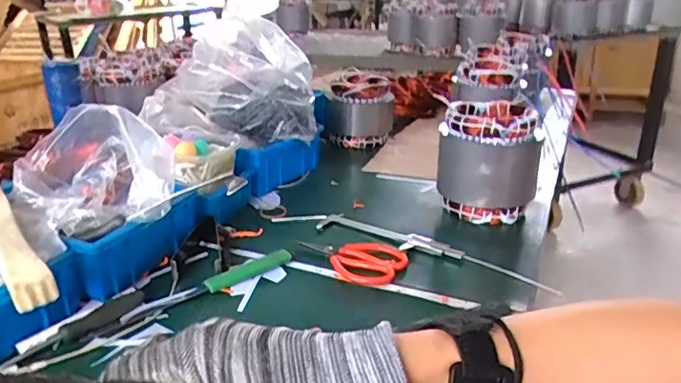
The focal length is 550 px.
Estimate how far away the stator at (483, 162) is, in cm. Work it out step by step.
Edge pixels: (492, 101), (492, 223)
True size ≈ 19.4 cm
Size in the image = 223 - 101 = 122 px
Distance = focal length × true size / size in the image = 550 × 19.4 / 122 = 87.5 cm
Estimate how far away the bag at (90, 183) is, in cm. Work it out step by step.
Edge pixels: (11, 208), (171, 147)
True size ≈ 23.6 cm
Size in the image = √((171 - 11)² + (208 - 147)²) = 171 px
Distance = focal length × true size / size in the image = 550 × 23.6 / 171 = 75.9 cm
